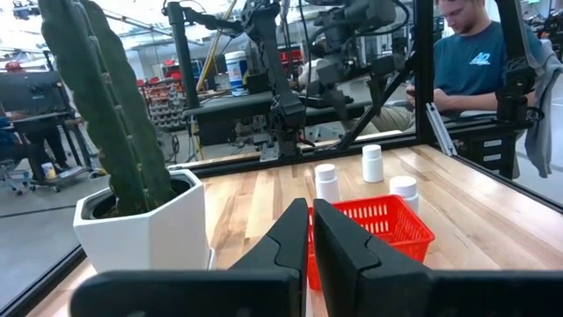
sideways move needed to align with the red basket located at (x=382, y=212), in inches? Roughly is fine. 5 inches to the right
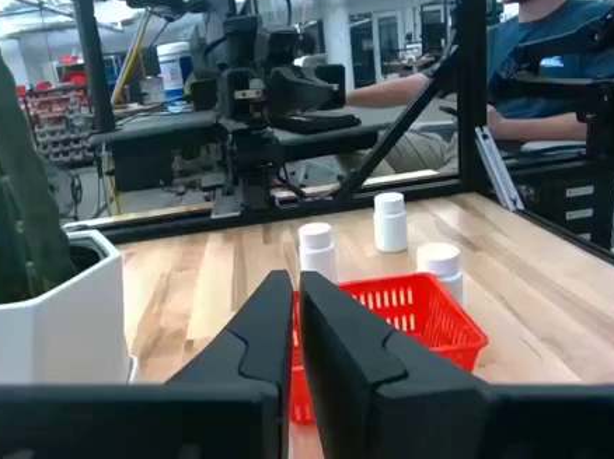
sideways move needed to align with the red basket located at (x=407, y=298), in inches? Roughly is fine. 5 inches to the right
